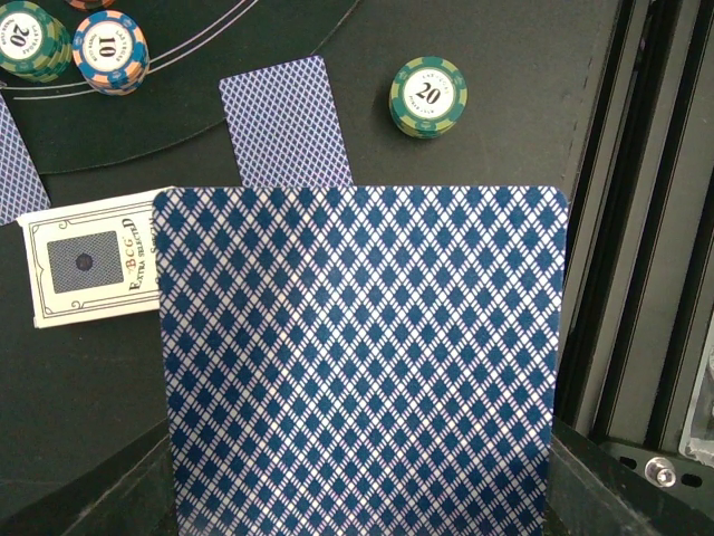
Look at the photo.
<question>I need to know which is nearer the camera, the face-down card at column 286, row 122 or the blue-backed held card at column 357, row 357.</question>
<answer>the blue-backed held card</answer>
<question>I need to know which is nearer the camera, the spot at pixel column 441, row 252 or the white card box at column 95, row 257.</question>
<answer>the spot at pixel column 441, row 252</answer>
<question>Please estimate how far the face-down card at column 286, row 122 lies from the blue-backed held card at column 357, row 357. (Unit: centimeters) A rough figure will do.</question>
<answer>21cm</answer>
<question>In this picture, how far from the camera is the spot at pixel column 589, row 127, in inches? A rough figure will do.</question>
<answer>10in</answer>
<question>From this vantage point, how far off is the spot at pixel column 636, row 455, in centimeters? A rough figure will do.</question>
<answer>24cm</answer>
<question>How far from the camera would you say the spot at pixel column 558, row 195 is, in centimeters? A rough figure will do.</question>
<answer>6cm</answer>
